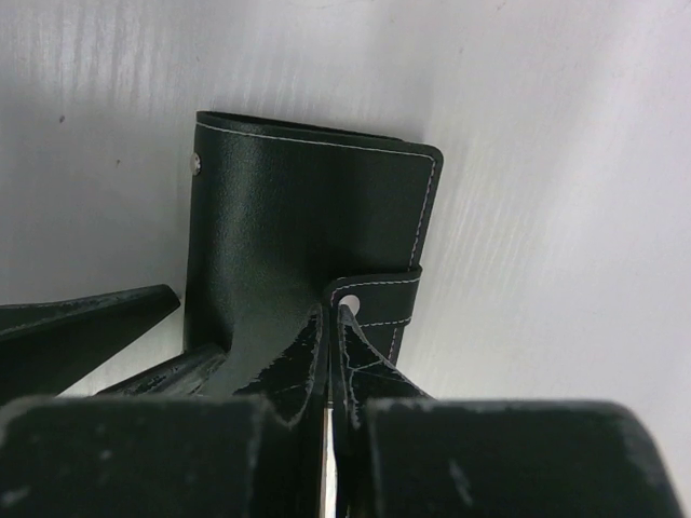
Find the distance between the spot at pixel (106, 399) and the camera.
3.4 cm
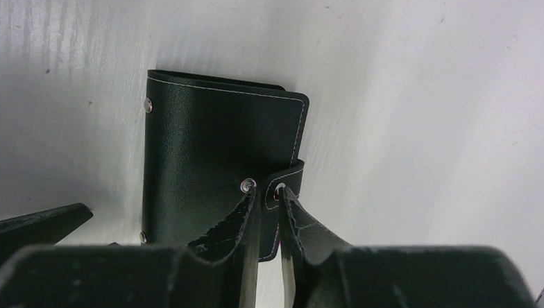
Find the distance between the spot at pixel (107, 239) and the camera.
16.8 cm
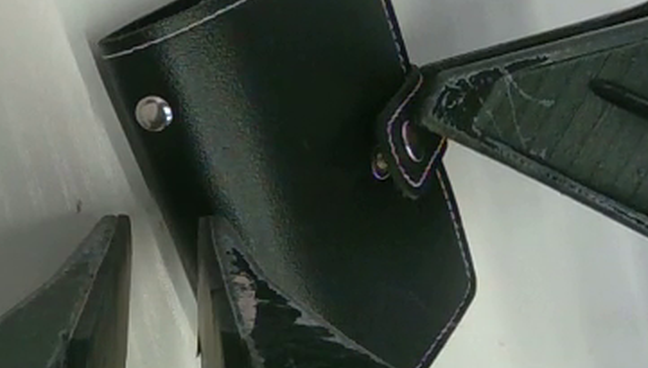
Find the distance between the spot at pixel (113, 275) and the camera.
11.9 cm
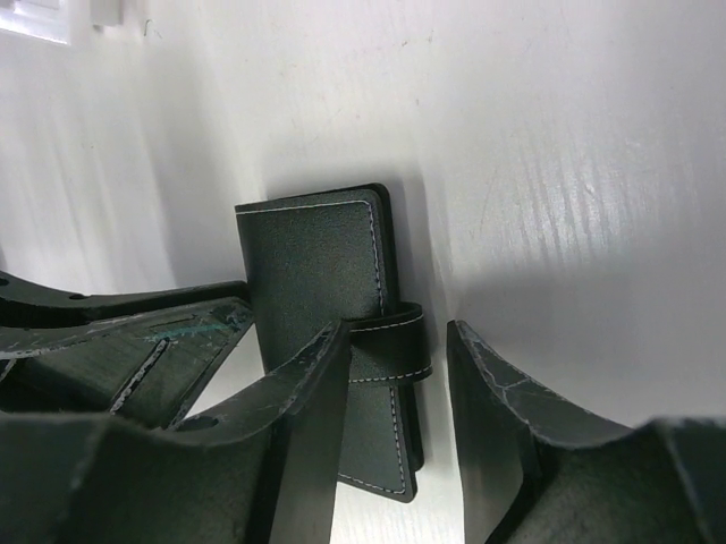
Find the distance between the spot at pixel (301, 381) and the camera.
9.6 cm
